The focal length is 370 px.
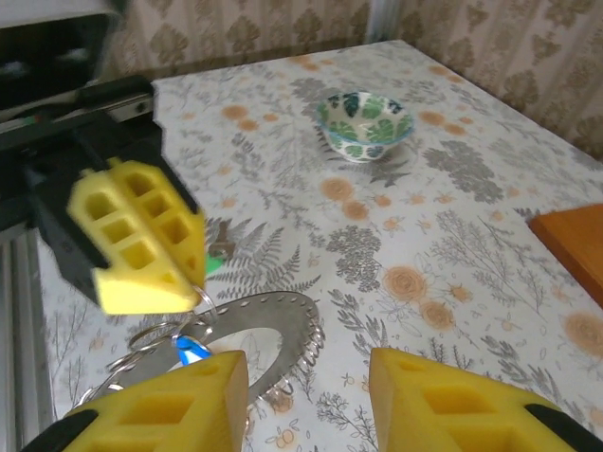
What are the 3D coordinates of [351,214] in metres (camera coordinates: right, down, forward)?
(0.057, -0.013, 0.424)

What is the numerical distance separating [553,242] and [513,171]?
0.450 ft

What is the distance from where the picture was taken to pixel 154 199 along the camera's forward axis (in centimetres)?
15.3

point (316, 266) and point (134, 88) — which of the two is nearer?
point (134, 88)

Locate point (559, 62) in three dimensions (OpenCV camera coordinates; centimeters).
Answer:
(38.7, -24.6, 54.4)

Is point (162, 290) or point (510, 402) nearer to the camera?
point (510, 402)

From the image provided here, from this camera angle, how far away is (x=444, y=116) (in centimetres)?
58.5

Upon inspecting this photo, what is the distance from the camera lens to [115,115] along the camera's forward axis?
16.9cm

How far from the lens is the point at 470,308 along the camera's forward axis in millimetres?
348

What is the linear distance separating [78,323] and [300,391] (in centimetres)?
19.8

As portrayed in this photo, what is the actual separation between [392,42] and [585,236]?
0.565 metres

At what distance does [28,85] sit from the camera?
127 millimetres

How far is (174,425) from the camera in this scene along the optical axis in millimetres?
60

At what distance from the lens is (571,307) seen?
35.4cm

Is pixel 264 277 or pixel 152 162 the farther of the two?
pixel 264 277

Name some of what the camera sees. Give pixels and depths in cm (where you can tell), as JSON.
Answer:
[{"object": "keyring", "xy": [288, 316]}, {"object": "green key", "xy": [215, 267], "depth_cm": 36.3}, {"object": "blue key", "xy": [191, 350], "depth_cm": 15.5}]

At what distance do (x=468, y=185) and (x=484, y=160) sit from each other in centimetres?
6.6

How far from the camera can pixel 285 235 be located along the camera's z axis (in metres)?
0.397
